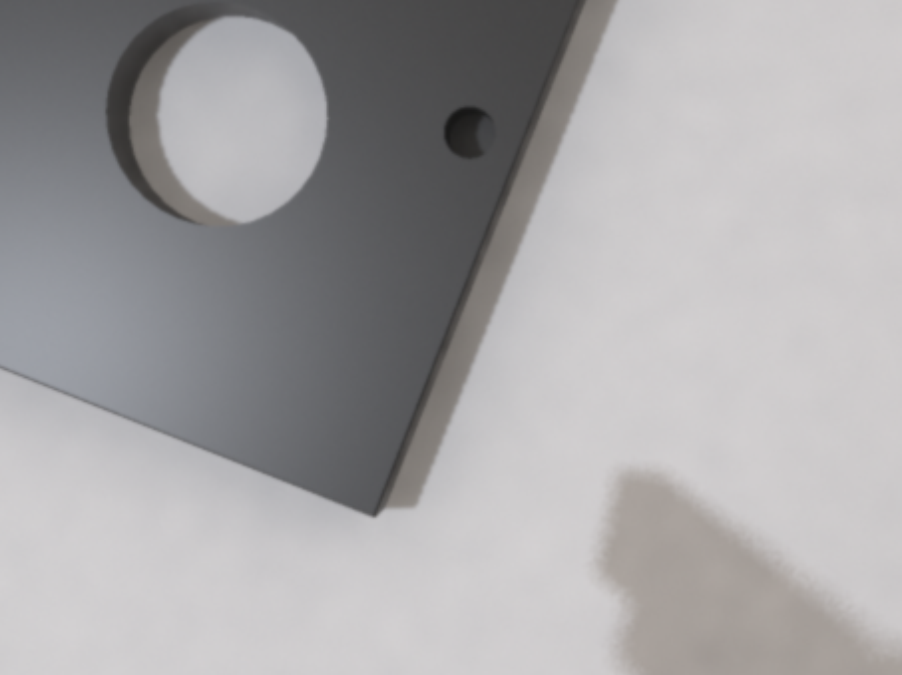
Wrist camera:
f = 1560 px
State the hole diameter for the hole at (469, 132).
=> around 1.0 cm
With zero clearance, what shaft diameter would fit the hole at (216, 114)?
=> around 4.2 cm
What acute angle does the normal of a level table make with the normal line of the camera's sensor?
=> around 6 deg
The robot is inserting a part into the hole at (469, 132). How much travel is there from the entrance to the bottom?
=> around 1.2 cm
